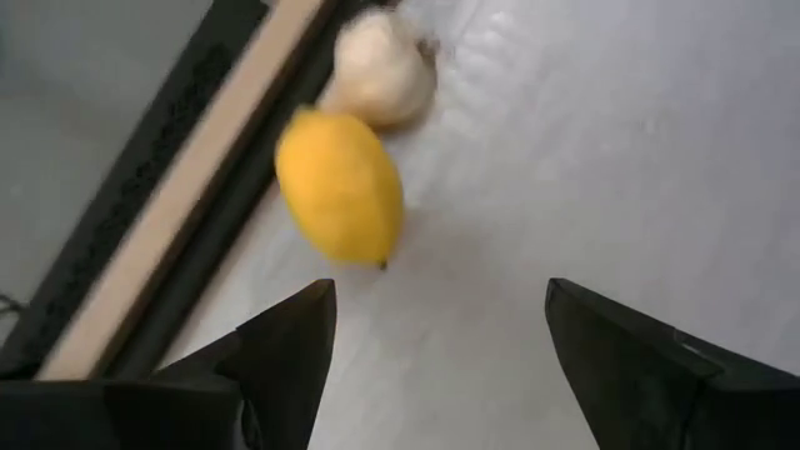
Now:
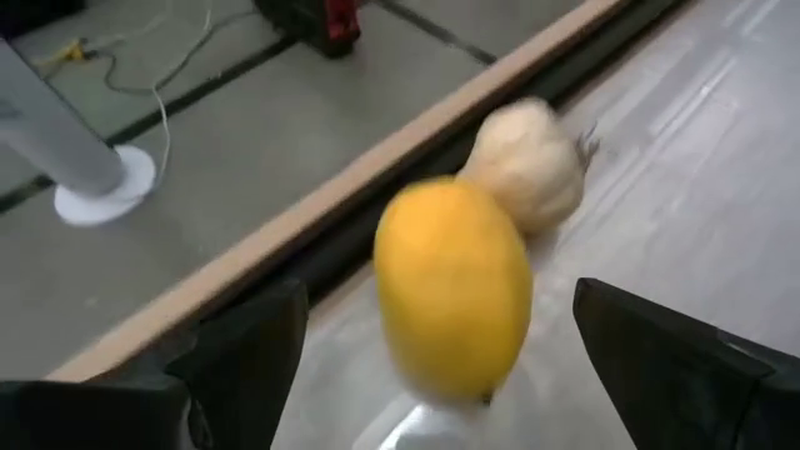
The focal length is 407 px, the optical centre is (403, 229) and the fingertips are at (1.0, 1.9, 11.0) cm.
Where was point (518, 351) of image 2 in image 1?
[398, 230]
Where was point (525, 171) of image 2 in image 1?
[384, 86]
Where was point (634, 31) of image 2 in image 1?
out of view
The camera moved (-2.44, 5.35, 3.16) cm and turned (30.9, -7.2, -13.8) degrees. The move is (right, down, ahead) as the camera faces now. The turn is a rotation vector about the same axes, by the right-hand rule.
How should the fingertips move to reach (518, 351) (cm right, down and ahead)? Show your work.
In image 1: (398, 230)
Lens distortion: small
Corrected for the turn = (398, 230) rotated by (-30.9, 7.2, 13.8) degrees = (423, 478)
Shift in y = 478 − 351 = 127 px
Pixels from centre = 478 − 229 = 249 px
Depth = (focal length × move down − pixels from centre × move ahead) ÷ shift = (407 × 5.35 − 249 × 3.16) ÷ 127 = (2177.45 − 786.84) ÷ 127 = 1390.61 ÷ 127 = 10.9 cm
Right of the camera = (x − centre x) × depth ÷ focal length = (518 − 403) × 10.9 ÷ 407 = 3.1 cm
Down from the camera = (y − centre y) × depth ÷ focal length = (351 − 229) × 10.9 ÷ 407 = 3.3 cm
Offset = (right, down, depth) − fingertips = (3.1, 3.3, 10.9) − (1.0, 1.9, 11.0) = (2.1, 1.4, -0.1) cm
Between the fingers? maybe
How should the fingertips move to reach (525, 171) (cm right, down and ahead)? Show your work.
In image 1: (384, 86)
Lens distortion: small
Corrected for the turn = (384, 86) rotated by (-30.9, 7.2, 13.8) degrees = (443, 316)
Shift in y = 316 − 171 = 145 px
Pixels from centre = 316 − 229 = 87 px
Depth = (focal length × move down − pixels from centre × move ahead) ÷ shift = (407 × 5.35 − 87 × 3.16) ÷ 145 = (2177.45 − 274.92) ÷ 145 = 1902.53 ÷ 145 = 13.1 cm
Right of the camera = (x − centre x) × depth ÷ focal length = (525 − 403) × 13.1 ÷ 407 = 3.9 cm
Down from the camera = (y − centre y) × depth ÷ focal length = (171 − 229) × 13.1 ÷ 407 = -1.9 cm
Offset = (right, down, depth) − fingertips = (3.9, -1.9, 13.1) − (1.0, 1.9, 11.0) = (2.9, -3.8, 2.1) cm
Between the fingers? no
